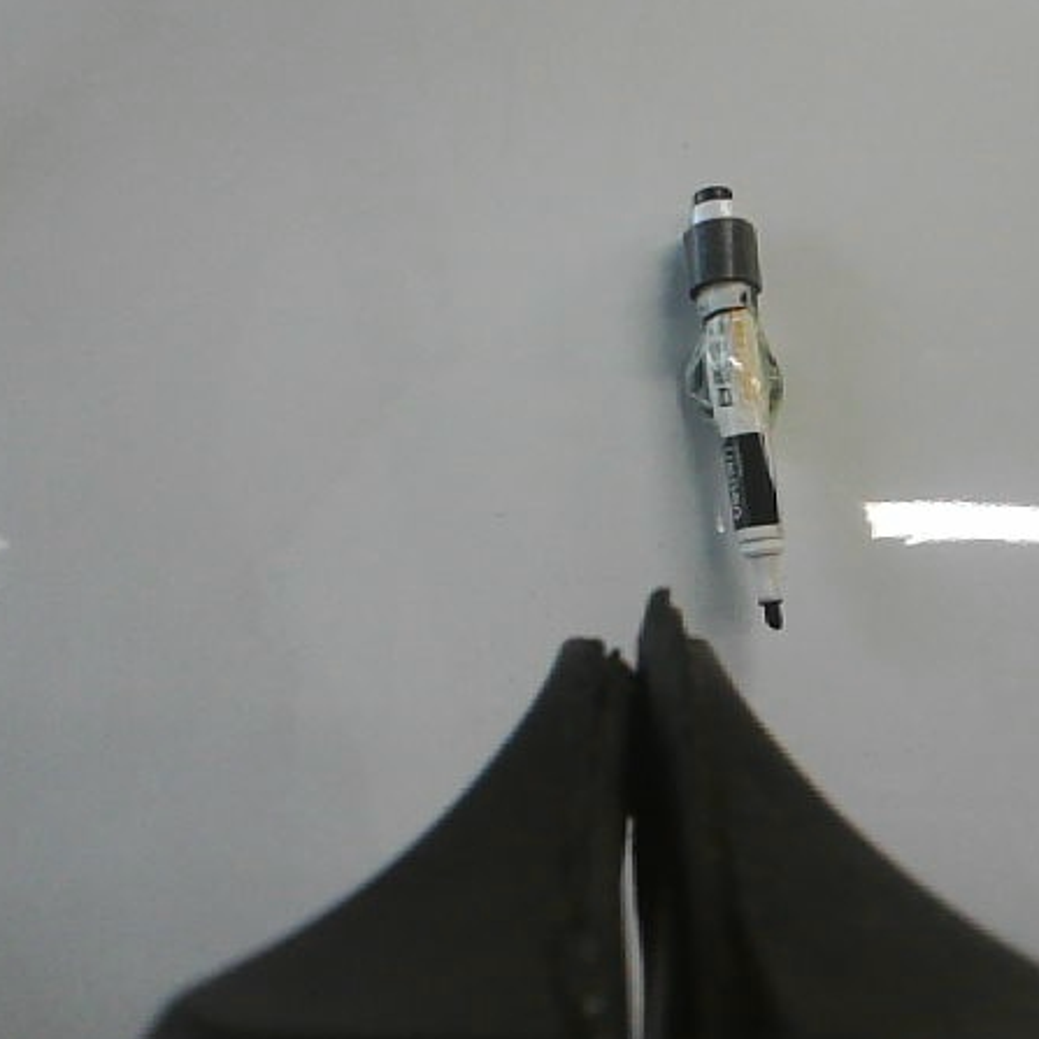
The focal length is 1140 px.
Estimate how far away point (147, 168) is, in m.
0.380
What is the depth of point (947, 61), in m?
0.387
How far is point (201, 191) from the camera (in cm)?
38.0
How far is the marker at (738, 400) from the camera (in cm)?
35.3
